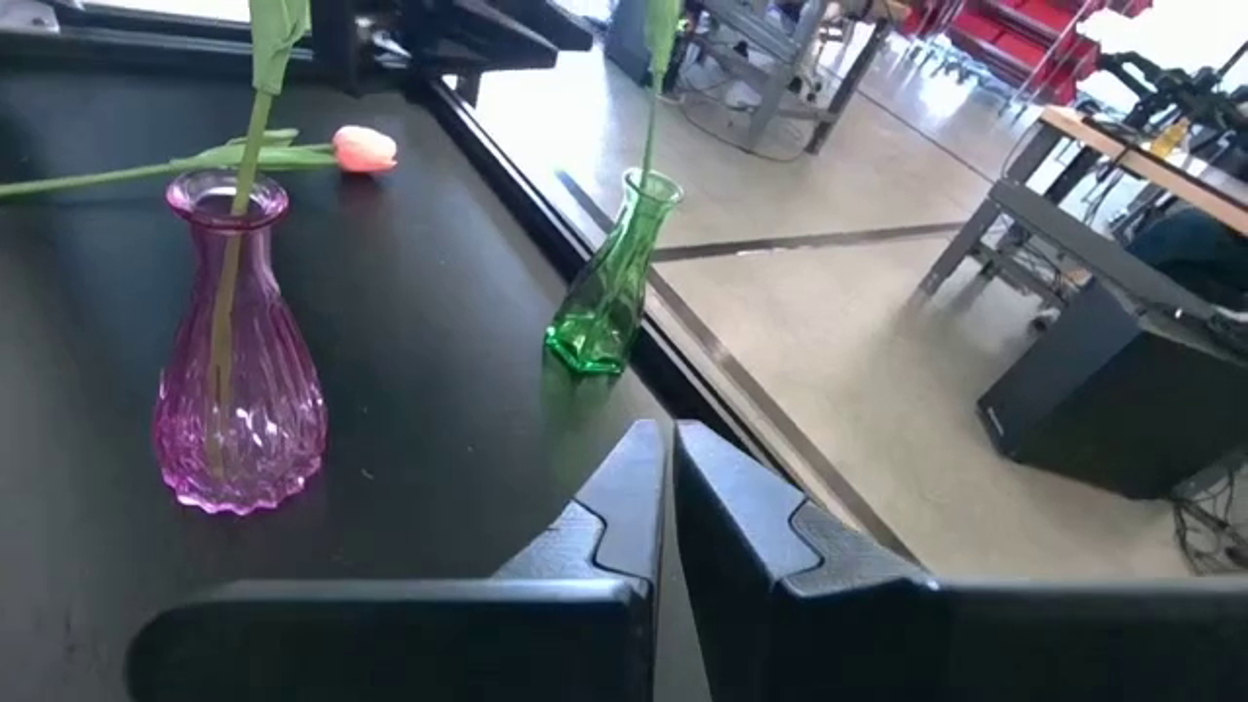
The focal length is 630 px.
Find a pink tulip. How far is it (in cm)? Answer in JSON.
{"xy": [365, 149], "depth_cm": 48.1}
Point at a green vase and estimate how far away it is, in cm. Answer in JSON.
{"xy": [591, 332], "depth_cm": 40.5}
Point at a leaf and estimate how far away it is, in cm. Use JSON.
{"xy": [270, 57], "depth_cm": 19.8}
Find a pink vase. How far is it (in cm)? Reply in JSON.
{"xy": [240, 447], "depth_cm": 25.6}
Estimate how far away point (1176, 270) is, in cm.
218.3
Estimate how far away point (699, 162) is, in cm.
291.1
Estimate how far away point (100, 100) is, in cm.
45.6
